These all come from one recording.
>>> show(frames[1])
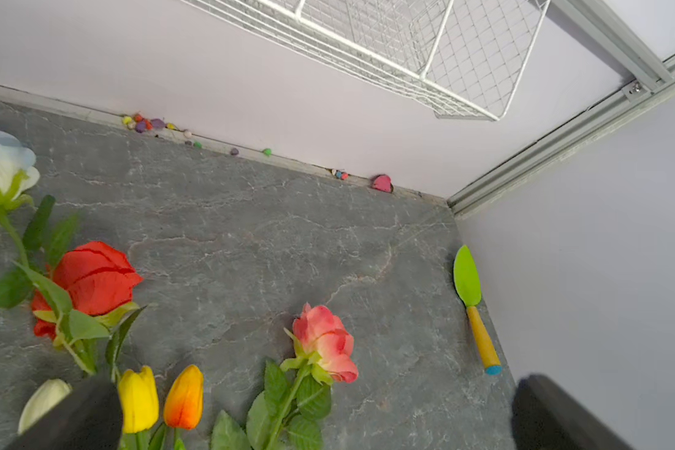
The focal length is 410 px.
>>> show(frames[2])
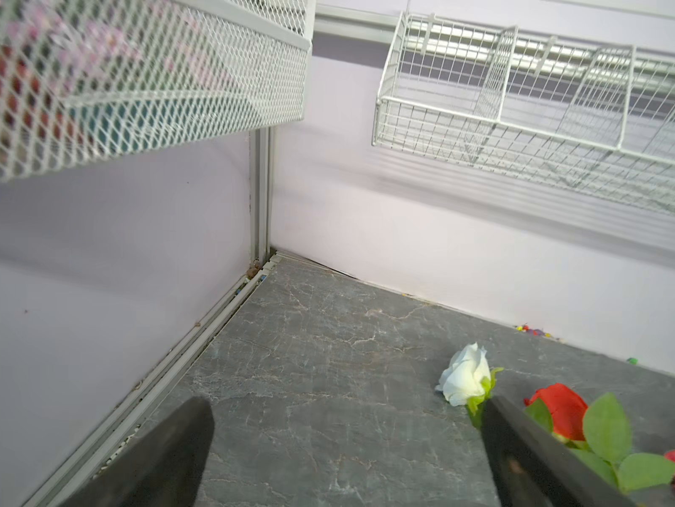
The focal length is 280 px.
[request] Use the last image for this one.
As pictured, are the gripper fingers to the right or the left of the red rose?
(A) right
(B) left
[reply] B
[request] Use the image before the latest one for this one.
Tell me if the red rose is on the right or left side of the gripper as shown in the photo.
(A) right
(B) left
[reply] B
